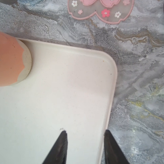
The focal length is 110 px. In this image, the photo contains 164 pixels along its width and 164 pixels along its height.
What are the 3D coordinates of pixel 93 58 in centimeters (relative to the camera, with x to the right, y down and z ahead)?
(2.0, -4.0, 19.5)

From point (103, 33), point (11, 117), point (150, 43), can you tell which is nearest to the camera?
point (150, 43)

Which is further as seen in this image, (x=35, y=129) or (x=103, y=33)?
(x=35, y=129)

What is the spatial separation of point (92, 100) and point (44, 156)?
140 millimetres

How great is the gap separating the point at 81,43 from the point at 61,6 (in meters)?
0.09

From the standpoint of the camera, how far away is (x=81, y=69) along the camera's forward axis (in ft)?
0.66

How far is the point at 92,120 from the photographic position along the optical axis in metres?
0.20

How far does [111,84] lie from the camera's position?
18.6cm

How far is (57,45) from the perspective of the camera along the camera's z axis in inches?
8.05

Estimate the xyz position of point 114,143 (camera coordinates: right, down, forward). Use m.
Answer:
(0.022, 0.039, 0.080)

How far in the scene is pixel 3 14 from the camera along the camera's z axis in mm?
259

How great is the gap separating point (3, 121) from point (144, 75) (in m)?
0.29

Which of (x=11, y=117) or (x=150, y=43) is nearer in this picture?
(x=150, y=43)

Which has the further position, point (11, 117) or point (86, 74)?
point (11, 117)

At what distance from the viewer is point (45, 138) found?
227 mm

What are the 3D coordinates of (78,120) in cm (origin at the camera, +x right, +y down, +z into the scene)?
(-0.6, 6.3, 20.6)

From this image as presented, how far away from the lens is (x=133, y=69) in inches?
7.09

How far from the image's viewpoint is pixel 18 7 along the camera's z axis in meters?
0.25

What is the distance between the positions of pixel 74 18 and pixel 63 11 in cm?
2.8

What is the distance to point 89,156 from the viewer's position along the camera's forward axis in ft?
0.66

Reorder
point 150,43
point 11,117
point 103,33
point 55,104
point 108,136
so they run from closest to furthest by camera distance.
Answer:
point 108,136, point 150,43, point 103,33, point 55,104, point 11,117

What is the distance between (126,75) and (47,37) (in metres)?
0.17
